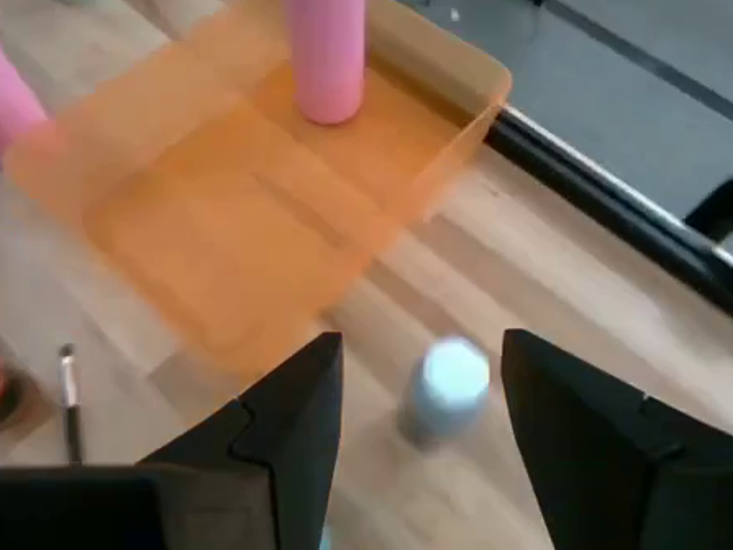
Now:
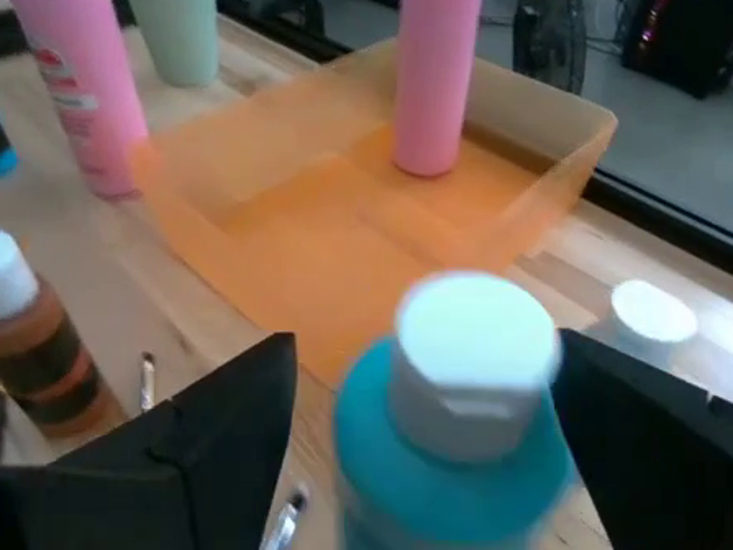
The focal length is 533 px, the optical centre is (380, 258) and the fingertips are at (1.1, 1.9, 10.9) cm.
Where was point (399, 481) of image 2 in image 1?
out of view
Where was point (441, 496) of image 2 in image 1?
out of view
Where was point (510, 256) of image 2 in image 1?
[405, 222]
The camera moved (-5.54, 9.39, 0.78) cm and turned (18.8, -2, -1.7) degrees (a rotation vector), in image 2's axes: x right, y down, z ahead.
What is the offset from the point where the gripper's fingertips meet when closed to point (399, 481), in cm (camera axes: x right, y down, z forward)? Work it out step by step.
In image 1: out of view, so can't triangulate
Depth: about 9.4 cm
Right of the camera = (x - centre x) * depth / focal length = (399 - 380) * 9.4 / 533 = 0.3 cm
Down from the camera = (y - centre y) * depth / focal length = (481 - 258) * 9.4 / 533 = 3.9 cm
Offset = (right, down, depth) - fingertips = (0.3, 3.9, 9.4) - (1.1, 1.9, 10.9) = (-0.8, 2.0, -1.5) cm
Between the fingers? maybe
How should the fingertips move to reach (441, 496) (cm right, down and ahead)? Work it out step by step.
In image 1: out of view, so can't triangulate
Depth: about 9.2 cm
Right of the camera = (x - centre x) * depth / focal length = (441 - 380) * 9.2 / 533 = 1.1 cm
Down from the camera = (y - centre y) * depth / focal length = (496 - 258) * 9.2 / 533 = 4.1 cm
Offset = (right, down, depth) - fingertips = (1.1, 4.1, 9.2) - (1.1, 1.9, 10.9) = (0.0, 2.2, -1.7) cm
Between the fingers? maybe
